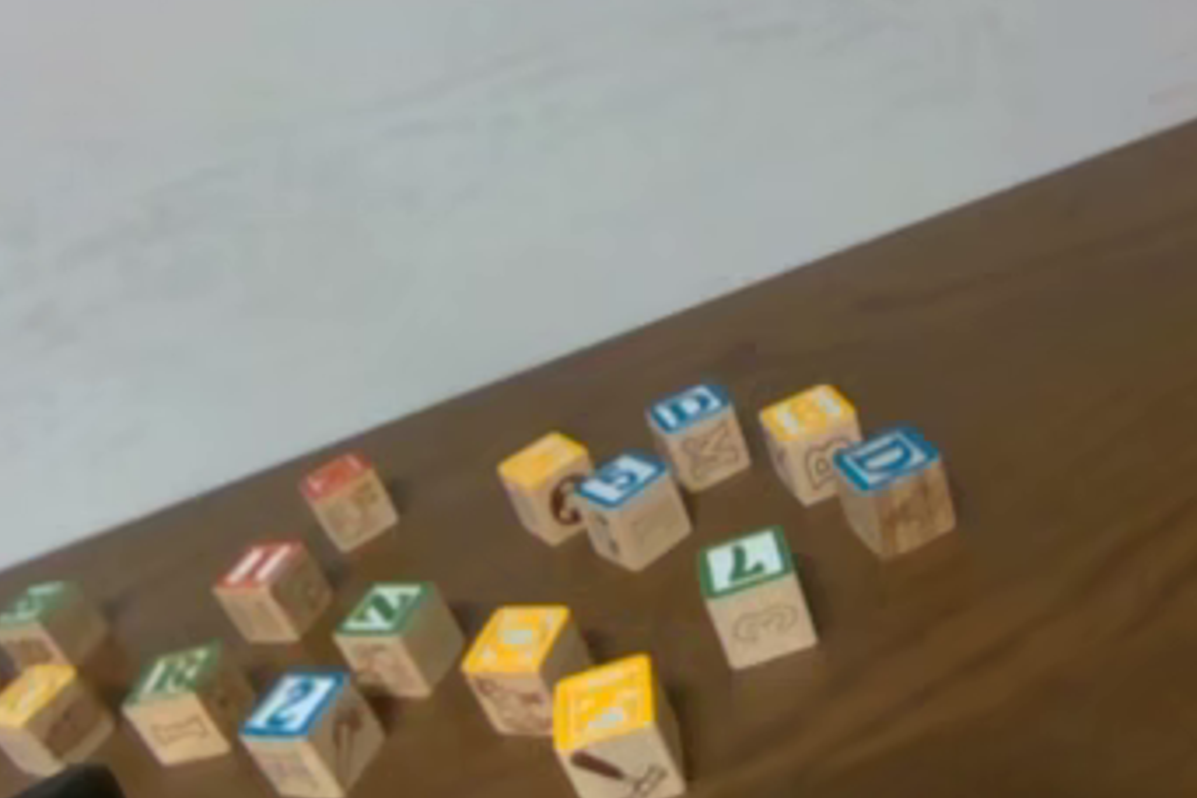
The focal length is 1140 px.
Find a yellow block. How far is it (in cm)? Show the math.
Position in the image: (603, 698)
Edges: (554, 718), (654, 686)
Span in the image = √((654 - 554)² + (718 - 686)²) = 105 px
True span ≈ 3.1 cm
Distance = focal length · true span / span in the image = 1140 · 3.1 / 105 = 33.7 cm
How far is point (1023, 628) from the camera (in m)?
0.347
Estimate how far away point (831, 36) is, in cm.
58.5
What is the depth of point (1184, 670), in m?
0.315
